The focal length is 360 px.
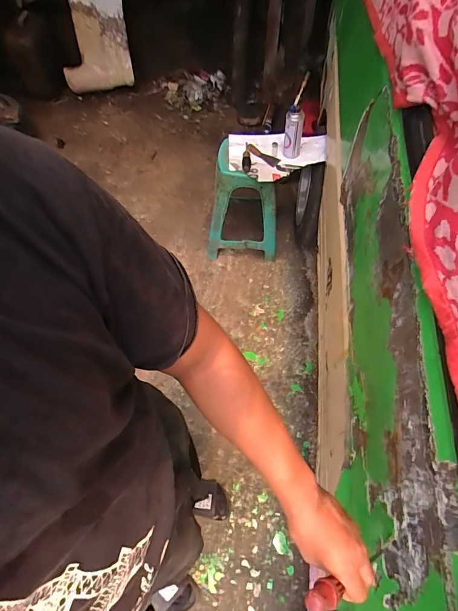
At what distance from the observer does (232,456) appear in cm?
127.5

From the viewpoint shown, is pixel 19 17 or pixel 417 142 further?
pixel 19 17

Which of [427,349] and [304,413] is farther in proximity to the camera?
[304,413]

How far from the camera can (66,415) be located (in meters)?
0.205

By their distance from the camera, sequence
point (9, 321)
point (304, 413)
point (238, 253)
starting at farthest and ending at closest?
point (238, 253) > point (304, 413) > point (9, 321)

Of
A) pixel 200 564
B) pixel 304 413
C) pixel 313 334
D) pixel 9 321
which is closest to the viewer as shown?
pixel 9 321

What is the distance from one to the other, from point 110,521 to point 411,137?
0.790m

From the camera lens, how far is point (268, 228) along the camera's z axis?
1553 mm

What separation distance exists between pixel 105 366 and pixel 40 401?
56mm

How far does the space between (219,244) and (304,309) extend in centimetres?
47.0

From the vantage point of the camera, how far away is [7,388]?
178 mm

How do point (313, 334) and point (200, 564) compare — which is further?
point (313, 334)

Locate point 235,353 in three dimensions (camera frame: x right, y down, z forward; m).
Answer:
(0.007, 0.053, 0.400)

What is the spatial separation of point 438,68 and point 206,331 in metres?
0.660

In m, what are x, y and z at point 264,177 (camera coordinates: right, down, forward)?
(0.135, -0.488, 1.381)

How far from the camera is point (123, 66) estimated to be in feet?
7.188

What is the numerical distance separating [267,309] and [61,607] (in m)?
1.333

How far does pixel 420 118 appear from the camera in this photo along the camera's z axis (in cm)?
69.2

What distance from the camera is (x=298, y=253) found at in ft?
5.636

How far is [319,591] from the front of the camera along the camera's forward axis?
0.378 metres

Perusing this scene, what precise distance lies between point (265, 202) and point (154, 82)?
4.782ft

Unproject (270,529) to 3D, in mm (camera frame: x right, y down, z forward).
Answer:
(136, 724, 1172)

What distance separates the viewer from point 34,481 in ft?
0.635
